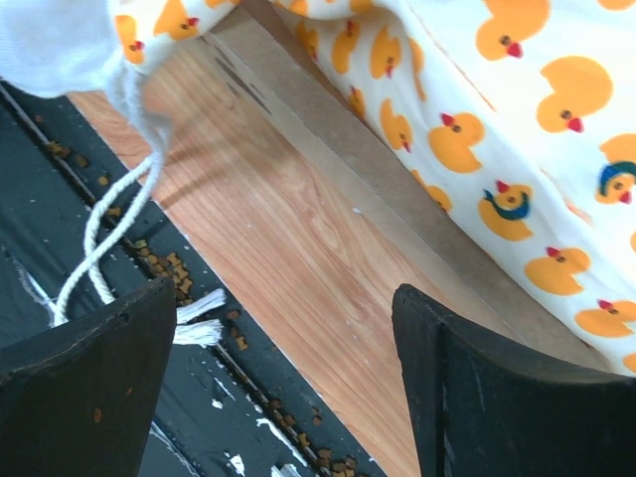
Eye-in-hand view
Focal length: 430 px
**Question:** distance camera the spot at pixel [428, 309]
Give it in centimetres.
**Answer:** Around 11.0 centimetres.

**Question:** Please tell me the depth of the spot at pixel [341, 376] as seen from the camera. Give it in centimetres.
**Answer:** The camera is 28.5 centimetres from the spot at pixel [341, 376].

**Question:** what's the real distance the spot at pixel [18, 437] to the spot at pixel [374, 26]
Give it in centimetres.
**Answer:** Best guess: 11.6 centimetres.

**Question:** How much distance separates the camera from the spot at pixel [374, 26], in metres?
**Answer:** Around 0.110 metres.

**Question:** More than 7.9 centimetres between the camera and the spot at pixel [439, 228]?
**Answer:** Yes

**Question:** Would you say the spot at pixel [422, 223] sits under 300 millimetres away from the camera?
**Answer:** Yes

